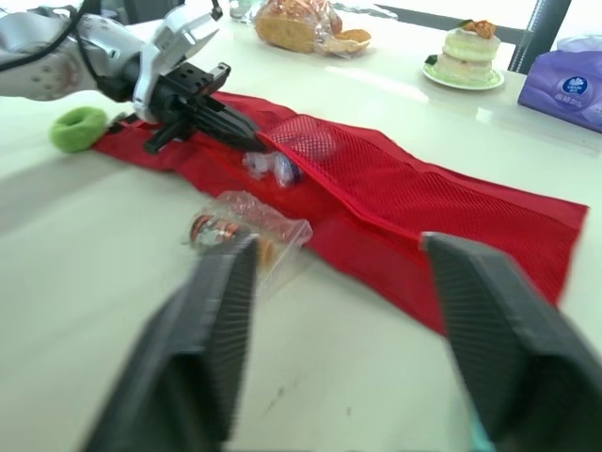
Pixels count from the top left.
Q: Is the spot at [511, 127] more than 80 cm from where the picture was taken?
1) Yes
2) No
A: 2)
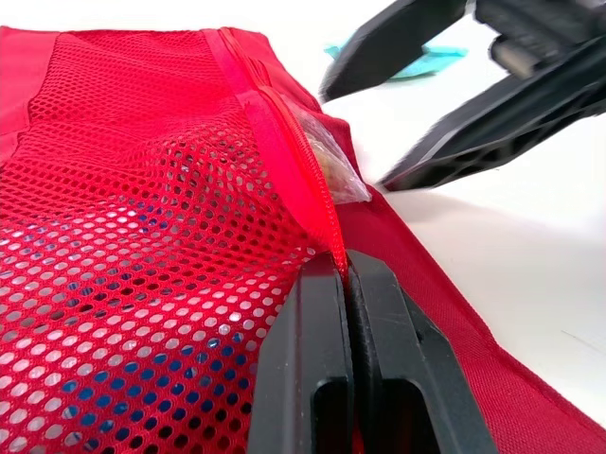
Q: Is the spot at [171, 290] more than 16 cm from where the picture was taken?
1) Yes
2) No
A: 2)
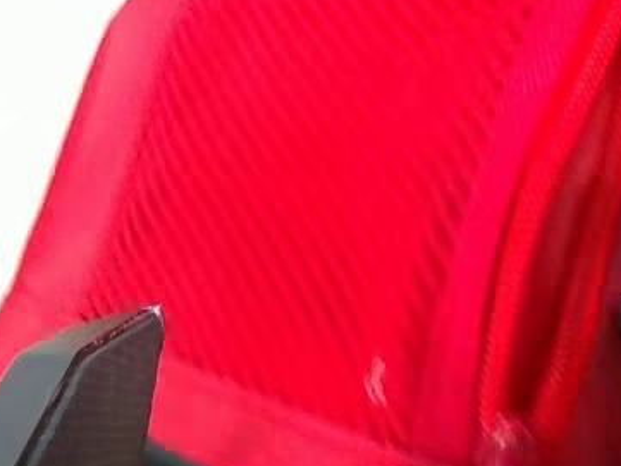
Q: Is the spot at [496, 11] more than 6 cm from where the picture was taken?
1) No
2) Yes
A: 2)
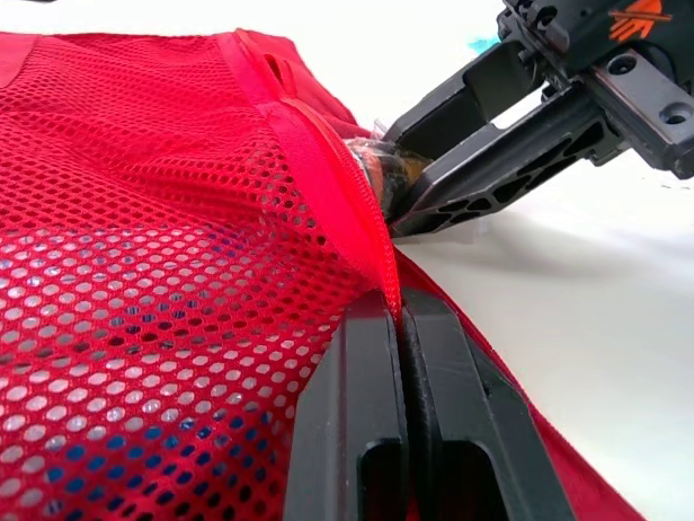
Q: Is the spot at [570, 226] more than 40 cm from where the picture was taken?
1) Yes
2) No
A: 2)
